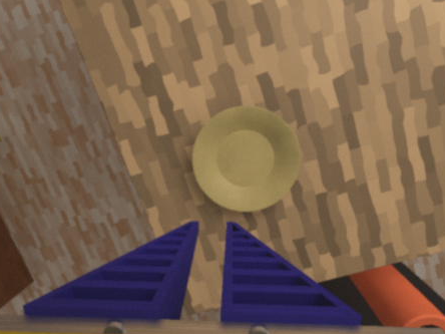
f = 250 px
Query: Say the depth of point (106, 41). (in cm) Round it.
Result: approximately 36 cm
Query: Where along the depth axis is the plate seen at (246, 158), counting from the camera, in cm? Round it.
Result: approximately 37 cm
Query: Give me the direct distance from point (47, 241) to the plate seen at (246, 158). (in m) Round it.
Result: approximately 1.52 m
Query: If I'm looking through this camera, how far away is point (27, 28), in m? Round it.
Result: approximately 1.20 m
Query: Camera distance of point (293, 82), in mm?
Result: approximately 351 mm
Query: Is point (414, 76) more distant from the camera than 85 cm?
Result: nope
